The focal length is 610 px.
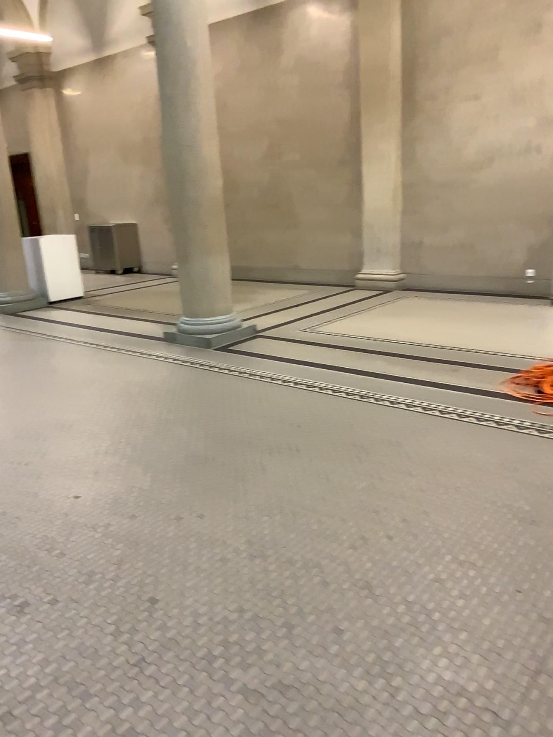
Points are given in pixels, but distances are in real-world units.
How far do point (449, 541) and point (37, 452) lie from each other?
2.54 m

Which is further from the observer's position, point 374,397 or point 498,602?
point 374,397

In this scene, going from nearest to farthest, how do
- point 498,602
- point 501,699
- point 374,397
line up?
point 501,699 → point 498,602 → point 374,397

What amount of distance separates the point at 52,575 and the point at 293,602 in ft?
3.36

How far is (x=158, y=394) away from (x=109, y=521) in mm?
1922

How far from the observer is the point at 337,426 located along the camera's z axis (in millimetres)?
3992

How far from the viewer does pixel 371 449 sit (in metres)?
3.61

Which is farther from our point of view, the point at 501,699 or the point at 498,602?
the point at 498,602

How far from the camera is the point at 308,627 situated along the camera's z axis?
2.16 metres

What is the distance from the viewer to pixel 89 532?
2.85 meters

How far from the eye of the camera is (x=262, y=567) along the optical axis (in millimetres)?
2523

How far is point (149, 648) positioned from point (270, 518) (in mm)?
926

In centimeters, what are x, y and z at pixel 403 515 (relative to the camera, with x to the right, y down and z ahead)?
(60, 72, 286)

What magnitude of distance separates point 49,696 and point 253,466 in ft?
5.61

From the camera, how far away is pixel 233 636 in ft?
7.01

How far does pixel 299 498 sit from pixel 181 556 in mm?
702

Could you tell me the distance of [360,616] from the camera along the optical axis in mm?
2205

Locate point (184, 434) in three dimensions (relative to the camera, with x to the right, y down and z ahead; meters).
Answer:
(-0.59, 0.48, 3.96)

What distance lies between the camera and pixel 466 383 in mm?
4605

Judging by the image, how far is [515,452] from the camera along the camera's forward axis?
346 centimetres

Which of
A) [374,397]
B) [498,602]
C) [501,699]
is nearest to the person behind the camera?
[501,699]

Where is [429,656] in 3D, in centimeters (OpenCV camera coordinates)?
(50, 97, 200)
